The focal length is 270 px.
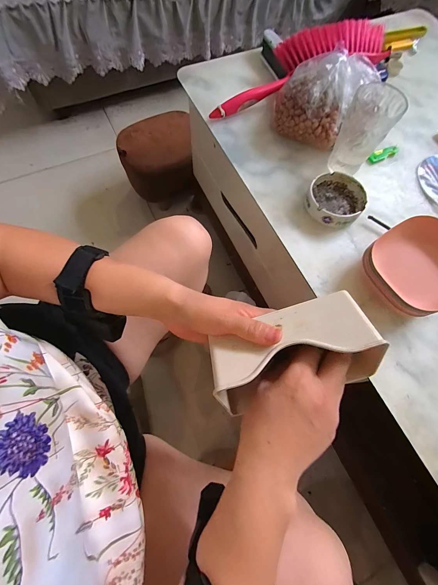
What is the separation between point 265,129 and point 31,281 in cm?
51.6

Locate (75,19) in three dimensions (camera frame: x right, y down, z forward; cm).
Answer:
(-46.4, -88.2, 85.9)

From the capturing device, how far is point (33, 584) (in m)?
0.154

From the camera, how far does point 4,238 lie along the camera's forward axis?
26.9 centimetres

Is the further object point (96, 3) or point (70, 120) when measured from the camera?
point (70, 120)

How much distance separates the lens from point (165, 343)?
0.798 m

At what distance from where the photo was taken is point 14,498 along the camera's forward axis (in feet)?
0.546

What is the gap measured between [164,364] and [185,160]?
0.617m

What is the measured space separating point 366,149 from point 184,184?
62.3 cm

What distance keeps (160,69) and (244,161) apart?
0.887 metres

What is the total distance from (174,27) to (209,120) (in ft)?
2.522

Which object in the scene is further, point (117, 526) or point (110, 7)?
point (110, 7)

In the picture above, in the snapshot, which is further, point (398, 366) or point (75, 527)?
point (398, 366)

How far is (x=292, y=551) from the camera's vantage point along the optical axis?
0.277 m

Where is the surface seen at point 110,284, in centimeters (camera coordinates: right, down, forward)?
(-11.4, -0.8, 27.9)

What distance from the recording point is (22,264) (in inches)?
10.58

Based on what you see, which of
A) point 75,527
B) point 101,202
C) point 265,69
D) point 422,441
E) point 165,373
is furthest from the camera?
point 101,202

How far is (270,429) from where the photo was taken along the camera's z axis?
0.716 feet

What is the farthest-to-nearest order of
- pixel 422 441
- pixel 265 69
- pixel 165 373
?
1. pixel 165 373
2. pixel 265 69
3. pixel 422 441

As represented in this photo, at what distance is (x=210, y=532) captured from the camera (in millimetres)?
213

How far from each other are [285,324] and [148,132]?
87.0 cm

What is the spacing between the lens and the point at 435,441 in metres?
0.354

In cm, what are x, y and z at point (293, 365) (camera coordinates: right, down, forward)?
(6.7, 6.5, 23.7)
